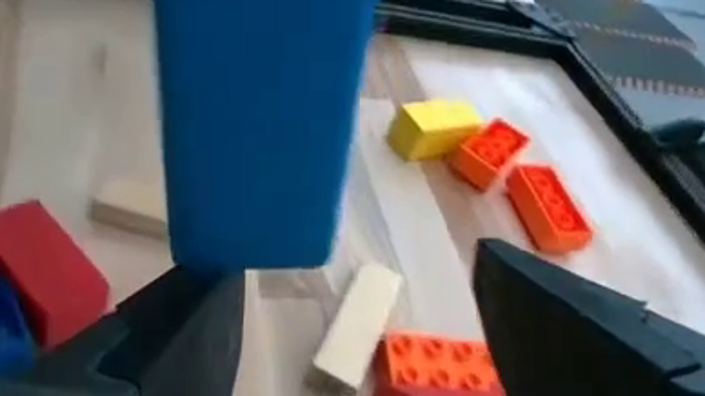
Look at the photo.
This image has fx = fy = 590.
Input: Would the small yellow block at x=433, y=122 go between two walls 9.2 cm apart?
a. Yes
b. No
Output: a. Yes
